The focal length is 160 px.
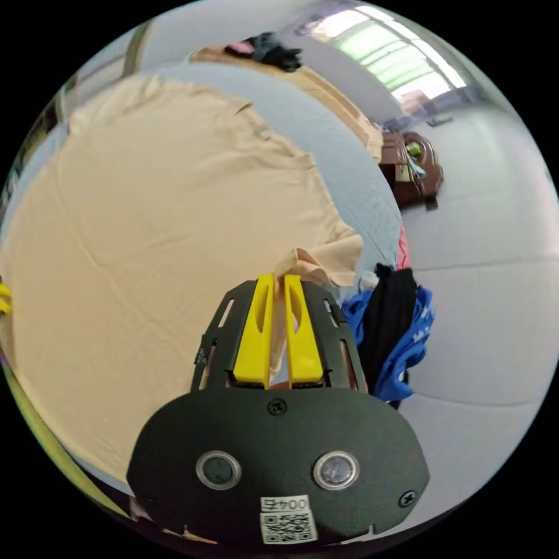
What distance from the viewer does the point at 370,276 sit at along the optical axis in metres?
0.481
